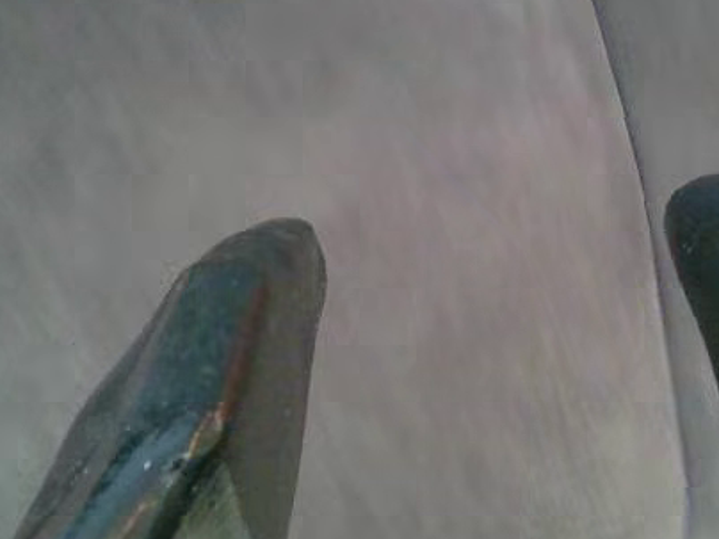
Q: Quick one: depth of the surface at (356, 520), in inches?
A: Roughly 11.4in from the viewpoint.
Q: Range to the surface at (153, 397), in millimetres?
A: Roughly 62mm.
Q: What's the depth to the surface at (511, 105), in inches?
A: 13.0in, roughly.
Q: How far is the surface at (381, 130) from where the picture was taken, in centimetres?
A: It's about 31.5cm away.
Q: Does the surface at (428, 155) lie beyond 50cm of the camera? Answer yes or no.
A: No
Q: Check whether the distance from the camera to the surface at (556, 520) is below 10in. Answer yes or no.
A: No
